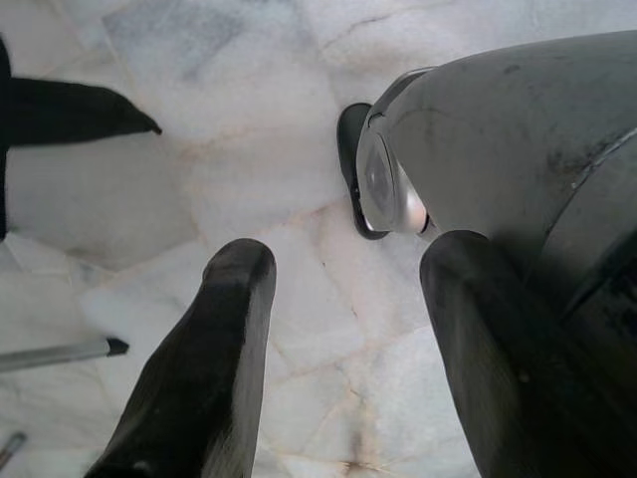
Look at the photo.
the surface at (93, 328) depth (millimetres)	677
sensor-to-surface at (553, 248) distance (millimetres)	80
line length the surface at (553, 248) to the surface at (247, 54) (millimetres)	540
